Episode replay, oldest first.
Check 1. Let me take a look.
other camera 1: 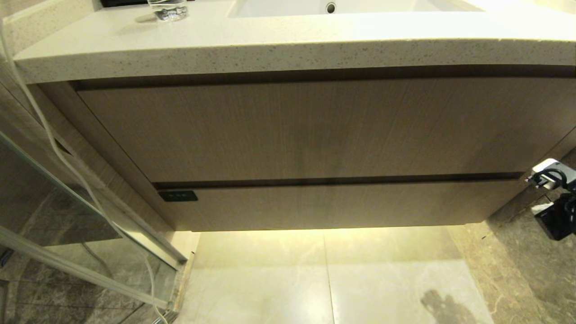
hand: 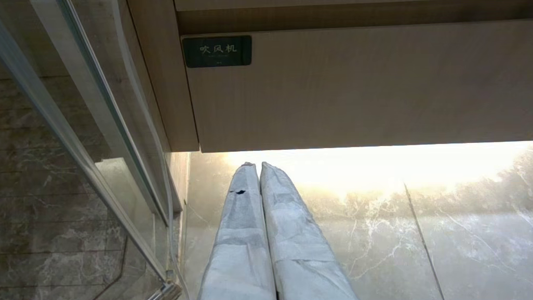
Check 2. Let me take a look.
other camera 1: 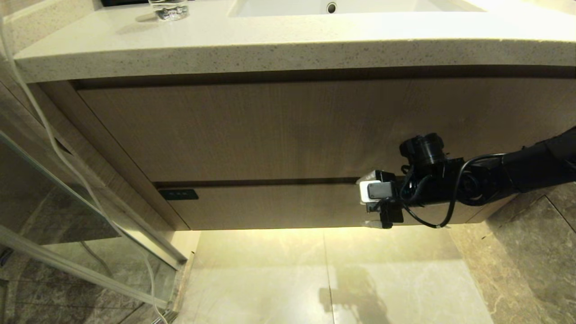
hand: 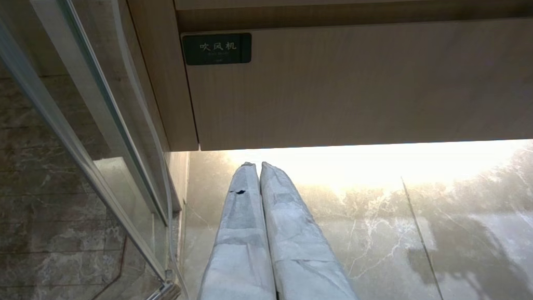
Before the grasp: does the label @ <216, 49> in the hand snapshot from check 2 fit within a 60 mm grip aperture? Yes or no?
yes

